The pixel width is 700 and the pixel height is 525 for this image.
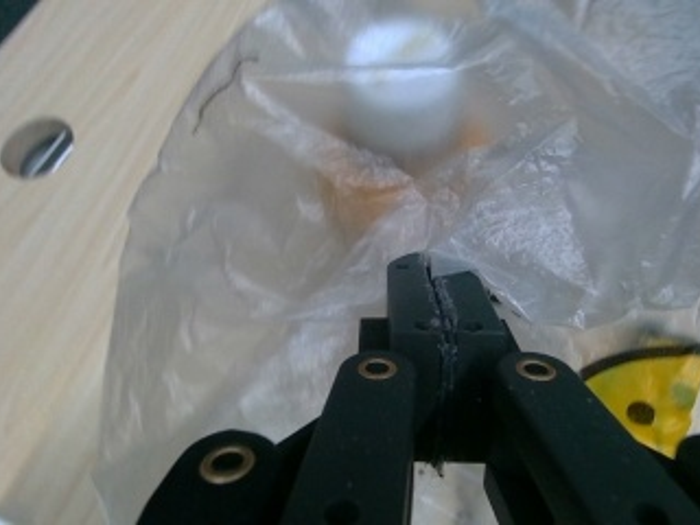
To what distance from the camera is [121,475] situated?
0.24m

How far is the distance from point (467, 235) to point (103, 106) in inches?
12.51

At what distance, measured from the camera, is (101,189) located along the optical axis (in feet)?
1.05

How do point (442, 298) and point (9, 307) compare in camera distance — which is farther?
point (9, 307)

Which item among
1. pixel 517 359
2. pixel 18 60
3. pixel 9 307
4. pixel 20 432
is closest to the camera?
pixel 517 359

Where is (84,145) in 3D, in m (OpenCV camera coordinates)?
(-0.180, -0.080, 0.336)

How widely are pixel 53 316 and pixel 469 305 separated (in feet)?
0.92

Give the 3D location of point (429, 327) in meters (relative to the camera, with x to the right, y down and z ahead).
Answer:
(0.014, 0.011, 0.083)

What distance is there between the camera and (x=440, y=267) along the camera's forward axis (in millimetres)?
117

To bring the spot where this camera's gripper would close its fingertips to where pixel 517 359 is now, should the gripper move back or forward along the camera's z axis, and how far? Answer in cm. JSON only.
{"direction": "back", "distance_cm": 4.0}

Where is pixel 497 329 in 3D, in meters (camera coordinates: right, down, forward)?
(0.025, 0.011, 0.080)

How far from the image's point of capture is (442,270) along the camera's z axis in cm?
11.5

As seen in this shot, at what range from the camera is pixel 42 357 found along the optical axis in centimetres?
28.0

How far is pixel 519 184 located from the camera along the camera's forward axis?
0.455 feet

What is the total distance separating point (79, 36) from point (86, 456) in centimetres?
30.8

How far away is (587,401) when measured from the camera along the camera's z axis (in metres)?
0.06

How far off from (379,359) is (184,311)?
0.19 m

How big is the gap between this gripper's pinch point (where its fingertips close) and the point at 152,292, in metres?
0.19

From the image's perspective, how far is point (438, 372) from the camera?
0.262 feet

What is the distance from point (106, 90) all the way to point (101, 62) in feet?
0.09

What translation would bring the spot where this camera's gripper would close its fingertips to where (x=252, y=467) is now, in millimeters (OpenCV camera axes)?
(-30, 17, -55)

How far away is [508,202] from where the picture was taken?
13.7cm

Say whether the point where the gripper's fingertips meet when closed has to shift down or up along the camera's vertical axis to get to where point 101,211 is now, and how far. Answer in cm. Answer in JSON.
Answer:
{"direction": "up", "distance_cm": 4.0}

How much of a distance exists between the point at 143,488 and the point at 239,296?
0.341ft

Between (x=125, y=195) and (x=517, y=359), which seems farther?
(x=125, y=195)

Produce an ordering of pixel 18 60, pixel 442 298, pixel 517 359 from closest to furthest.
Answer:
pixel 517 359 → pixel 442 298 → pixel 18 60

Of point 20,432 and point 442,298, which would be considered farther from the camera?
point 20,432
